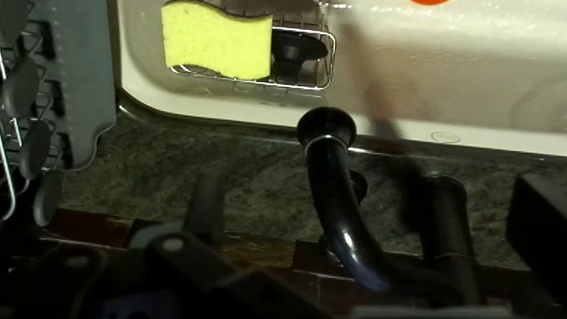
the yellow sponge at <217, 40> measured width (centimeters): 6.5
